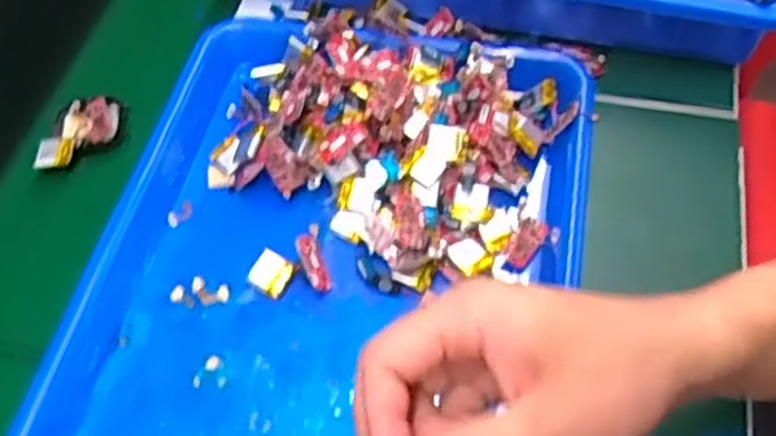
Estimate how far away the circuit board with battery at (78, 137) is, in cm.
50.6
